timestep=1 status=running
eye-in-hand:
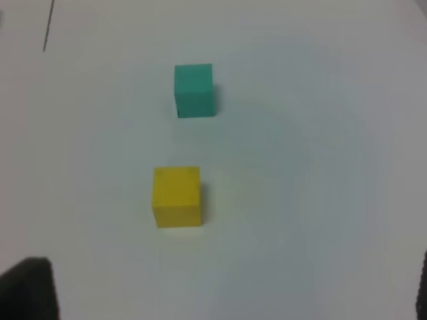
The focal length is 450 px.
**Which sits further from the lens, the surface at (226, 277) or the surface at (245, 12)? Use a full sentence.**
Checking the surface at (245, 12) against the surface at (226, 277), the farther from the camera turns out to be the surface at (245, 12).

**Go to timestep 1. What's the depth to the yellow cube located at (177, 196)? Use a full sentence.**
Looking through the camera, the yellow cube located at (177, 196) is about 36.3 cm away.

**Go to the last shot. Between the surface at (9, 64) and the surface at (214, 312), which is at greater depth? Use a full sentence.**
Of the surface at (9, 64) and the surface at (214, 312), the camera is farther from the surface at (9, 64).

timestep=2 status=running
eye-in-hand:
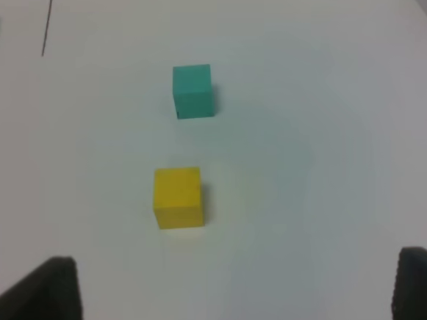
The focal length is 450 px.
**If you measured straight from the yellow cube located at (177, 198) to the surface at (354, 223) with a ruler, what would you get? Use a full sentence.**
The direct distance between the yellow cube located at (177, 198) and the surface at (354, 223) works out to 15.5 cm.

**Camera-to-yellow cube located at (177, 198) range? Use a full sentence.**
Looking through the camera, the yellow cube located at (177, 198) is about 36.4 cm away.

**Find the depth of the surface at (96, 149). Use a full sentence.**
The range from the camera to the surface at (96, 149) is 45.0 cm.

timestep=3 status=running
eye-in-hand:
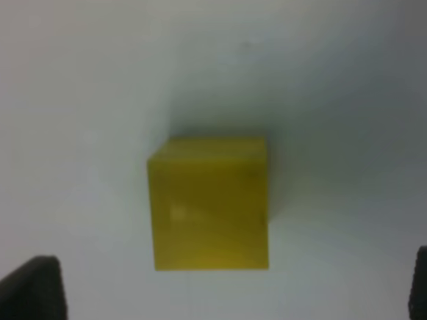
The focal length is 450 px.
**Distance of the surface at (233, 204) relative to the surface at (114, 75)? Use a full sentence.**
Between the surface at (114, 75) and the surface at (233, 204), the distance is 6.9 cm.

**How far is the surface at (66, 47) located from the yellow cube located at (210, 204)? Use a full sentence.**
A string stretched from the surface at (66, 47) to the yellow cube located at (210, 204) would measure 8.1 cm.

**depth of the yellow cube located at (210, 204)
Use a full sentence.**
By my estimate, the yellow cube located at (210, 204) is 14.3 cm from the camera.

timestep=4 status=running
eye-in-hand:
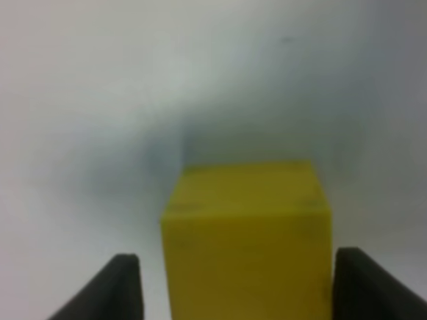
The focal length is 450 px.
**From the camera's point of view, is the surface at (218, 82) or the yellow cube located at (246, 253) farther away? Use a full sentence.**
Looking at the yellow cube located at (246, 253) and the surface at (218, 82), the one further back is the surface at (218, 82).

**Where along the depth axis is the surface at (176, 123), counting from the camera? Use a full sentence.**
The camera is separated from the surface at (176, 123) by 13.5 cm.

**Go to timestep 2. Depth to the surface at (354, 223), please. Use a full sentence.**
Relative to the camera, the surface at (354, 223) sits at a depth of 38.8 cm.

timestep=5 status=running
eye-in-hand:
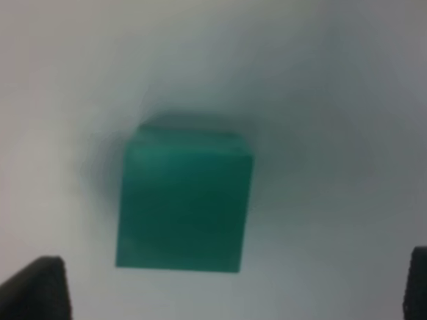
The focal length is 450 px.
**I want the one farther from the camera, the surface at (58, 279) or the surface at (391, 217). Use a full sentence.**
Looking at the surface at (58, 279) and the surface at (391, 217), the one further back is the surface at (391, 217).

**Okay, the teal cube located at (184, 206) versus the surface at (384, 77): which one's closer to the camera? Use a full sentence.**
From the camera's viewpoint, the closer of the teal cube located at (184, 206) and the surface at (384, 77) is the teal cube located at (184, 206).

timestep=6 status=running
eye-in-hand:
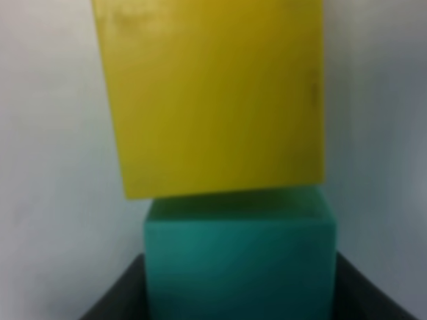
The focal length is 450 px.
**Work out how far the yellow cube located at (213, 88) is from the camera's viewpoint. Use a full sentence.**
The yellow cube located at (213, 88) appears at a camera distance of 9.4 cm.

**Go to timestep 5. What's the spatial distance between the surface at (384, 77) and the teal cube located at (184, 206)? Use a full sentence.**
The actual distance between the surface at (384, 77) and the teal cube located at (184, 206) is close to 8.8 cm.

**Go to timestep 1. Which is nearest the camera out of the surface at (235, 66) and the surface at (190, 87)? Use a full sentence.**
Measured from the camera, the closer of the surface at (235, 66) and the surface at (190, 87) is the surface at (190, 87).

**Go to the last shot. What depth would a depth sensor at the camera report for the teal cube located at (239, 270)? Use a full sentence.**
Relative to the camera, the teal cube located at (239, 270) sits at a depth of 10.7 cm.

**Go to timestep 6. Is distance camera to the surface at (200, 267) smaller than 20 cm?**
yes

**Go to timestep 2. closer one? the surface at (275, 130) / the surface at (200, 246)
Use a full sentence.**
Of the surface at (275, 130) and the surface at (200, 246), the one in front from the camera's view is the surface at (200, 246).

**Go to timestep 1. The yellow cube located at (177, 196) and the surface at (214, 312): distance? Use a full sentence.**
Going straight from the yellow cube located at (177, 196) to the surface at (214, 312) covers 9.4 cm.

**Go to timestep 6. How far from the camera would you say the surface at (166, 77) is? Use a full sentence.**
Along the camera's viewing axis, the surface at (166, 77) is 9.3 cm out.

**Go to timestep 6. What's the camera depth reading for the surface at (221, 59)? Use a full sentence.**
Relative to the camera, the surface at (221, 59) sits at a depth of 9.3 cm.

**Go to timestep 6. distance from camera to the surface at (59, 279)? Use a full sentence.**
The distance between the camera and the surface at (59, 279) comes out to 14.2 cm.

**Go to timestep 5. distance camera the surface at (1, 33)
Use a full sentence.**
The surface at (1, 33) has a depth from the camera of 14.9 cm.

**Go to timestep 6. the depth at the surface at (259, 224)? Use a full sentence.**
The surface at (259, 224) appears at a camera distance of 10.4 cm.

